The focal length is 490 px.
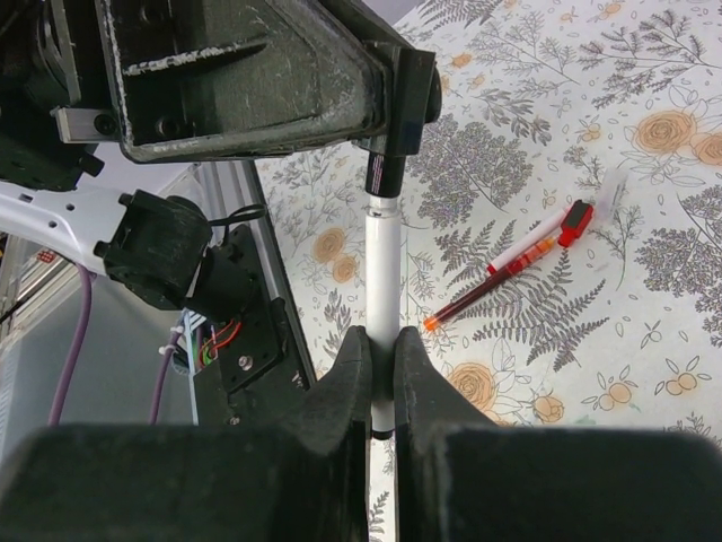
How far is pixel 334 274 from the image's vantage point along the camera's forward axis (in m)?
0.467

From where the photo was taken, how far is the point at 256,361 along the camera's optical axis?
458 mm

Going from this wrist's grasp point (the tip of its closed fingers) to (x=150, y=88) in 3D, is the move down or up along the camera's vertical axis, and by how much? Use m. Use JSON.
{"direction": "up", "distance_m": 0.071}

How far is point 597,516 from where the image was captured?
30 mm

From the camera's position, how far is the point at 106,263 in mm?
399

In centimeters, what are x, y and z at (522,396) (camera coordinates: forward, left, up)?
(31.6, -10.7, -8.3)

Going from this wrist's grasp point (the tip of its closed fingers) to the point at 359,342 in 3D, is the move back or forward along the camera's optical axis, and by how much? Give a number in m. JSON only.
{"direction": "back", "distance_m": 0.025}

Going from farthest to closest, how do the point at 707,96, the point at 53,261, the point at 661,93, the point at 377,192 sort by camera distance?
the point at 53,261, the point at 661,93, the point at 707,96, the point at 377,192

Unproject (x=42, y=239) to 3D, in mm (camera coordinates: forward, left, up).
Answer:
(396, 251, 24)

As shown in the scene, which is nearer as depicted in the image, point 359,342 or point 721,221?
point 359,342

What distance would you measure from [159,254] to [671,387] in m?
0.380

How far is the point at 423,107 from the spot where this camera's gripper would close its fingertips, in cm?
7.0

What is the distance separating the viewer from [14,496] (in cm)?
3.3

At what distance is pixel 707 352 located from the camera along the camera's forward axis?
0.880 feet

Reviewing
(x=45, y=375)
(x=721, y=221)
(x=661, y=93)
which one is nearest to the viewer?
(x=721, y=221)

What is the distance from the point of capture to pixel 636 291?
30.6 centimetres

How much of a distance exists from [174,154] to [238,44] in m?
0.034

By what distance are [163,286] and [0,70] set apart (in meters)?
0.223

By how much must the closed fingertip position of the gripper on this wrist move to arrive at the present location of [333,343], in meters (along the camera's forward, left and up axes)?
(0.279, 0.031, -0.044)

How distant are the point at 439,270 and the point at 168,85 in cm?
29.0

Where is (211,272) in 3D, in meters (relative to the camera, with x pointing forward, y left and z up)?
(0.465, 0.139, -0.002)

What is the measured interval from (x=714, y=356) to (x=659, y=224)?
9.6 cm

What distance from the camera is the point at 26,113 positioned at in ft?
0.781

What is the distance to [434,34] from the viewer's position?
557 millimetres

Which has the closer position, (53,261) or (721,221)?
(721,221)

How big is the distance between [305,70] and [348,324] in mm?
333

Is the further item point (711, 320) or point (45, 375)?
point (45, 375)
